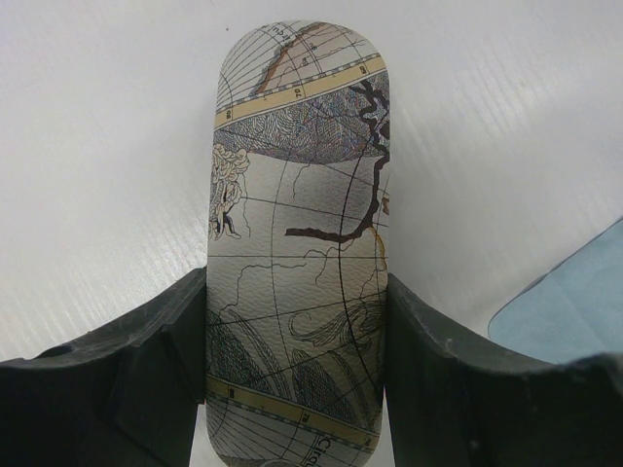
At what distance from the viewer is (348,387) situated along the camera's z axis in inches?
4.59

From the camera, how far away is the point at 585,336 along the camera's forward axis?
0.164m

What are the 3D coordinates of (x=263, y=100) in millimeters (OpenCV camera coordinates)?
(-17, -44, 122)

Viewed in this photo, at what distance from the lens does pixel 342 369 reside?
0.381ft

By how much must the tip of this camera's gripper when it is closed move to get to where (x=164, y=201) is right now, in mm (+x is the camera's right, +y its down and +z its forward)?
(-58, -31, 9)

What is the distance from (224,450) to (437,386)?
0.268 feet

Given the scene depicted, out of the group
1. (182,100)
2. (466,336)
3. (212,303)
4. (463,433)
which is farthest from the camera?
(182,100)

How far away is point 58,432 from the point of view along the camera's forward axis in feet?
0.171

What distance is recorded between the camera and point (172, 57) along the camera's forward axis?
6.21 inches

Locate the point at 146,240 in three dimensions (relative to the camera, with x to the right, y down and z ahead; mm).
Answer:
(-71, 1, 158)

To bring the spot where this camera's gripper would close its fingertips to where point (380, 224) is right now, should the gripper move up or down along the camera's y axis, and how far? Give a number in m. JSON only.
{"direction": "up", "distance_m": 0.020}

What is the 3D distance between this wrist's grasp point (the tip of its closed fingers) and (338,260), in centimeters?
3.5

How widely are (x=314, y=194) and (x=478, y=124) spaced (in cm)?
8.9

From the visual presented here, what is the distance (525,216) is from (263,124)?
0.118 metres

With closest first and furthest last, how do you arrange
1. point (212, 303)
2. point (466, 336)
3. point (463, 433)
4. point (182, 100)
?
point (463, 433) → point (466, 336) → point (212, 303) → point (182, 100)

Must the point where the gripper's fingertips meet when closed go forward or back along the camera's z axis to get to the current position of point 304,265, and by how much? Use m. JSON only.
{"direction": "back", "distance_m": 0.032}

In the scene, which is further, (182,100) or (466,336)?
(182,100)

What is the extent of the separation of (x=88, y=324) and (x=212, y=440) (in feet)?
0.260

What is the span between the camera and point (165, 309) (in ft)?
0.325

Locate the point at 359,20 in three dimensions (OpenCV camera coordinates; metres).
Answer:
(0.019, -0.091, 0.160)

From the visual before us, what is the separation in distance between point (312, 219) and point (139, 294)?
0.088 metres

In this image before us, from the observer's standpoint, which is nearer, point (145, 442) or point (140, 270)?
point (145, 442)

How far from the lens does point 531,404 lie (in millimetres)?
45

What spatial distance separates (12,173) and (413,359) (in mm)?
173

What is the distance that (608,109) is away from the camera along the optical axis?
0.163 m

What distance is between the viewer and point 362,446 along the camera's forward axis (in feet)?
0.392

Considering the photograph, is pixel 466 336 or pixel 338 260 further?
pixel 338 260
